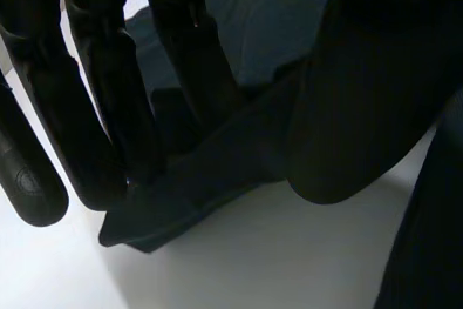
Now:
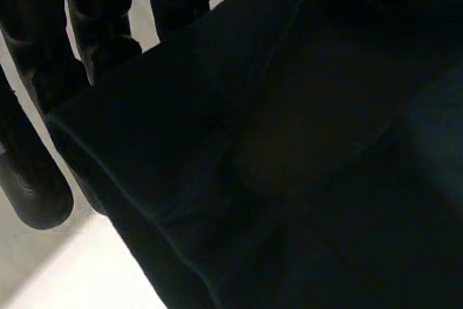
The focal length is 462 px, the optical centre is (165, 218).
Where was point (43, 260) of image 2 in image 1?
out of view
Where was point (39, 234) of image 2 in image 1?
out of view
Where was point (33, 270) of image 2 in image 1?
out of view
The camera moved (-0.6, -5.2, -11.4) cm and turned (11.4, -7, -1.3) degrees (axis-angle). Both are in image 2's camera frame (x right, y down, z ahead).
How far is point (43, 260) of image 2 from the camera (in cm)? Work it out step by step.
In image 1: out of view, so can't triangulate
Estimated depth ≈ 73.1 cm
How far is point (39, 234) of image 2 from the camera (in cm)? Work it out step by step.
In image 1: out of view, so can't triangulate
Estimated depth ≈ 71.6 cm
